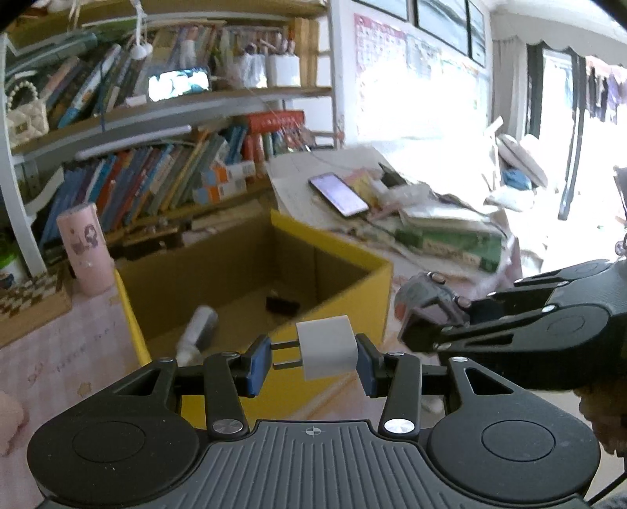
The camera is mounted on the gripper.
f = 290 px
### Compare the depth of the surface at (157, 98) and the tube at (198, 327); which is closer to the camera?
the tube at (198, 327)

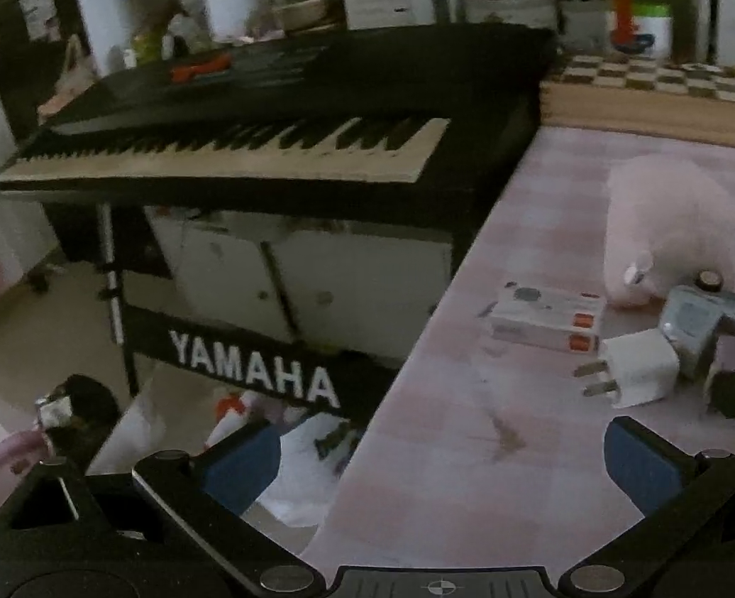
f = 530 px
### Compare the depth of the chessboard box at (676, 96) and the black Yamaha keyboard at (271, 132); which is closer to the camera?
the chessboard box

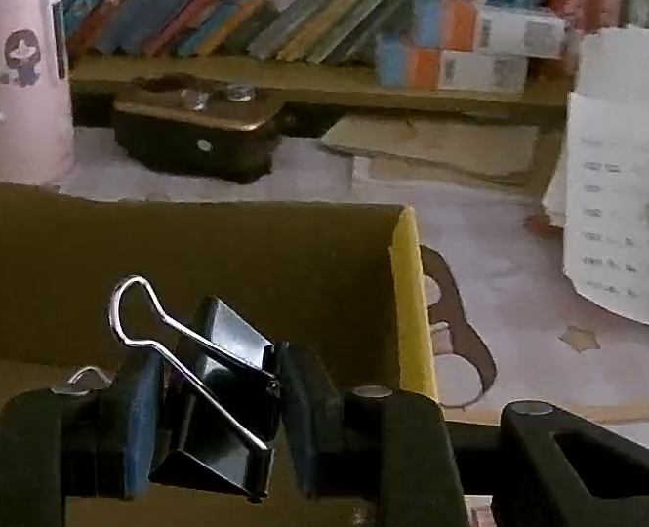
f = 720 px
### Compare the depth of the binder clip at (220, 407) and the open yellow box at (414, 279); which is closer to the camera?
the binder clip

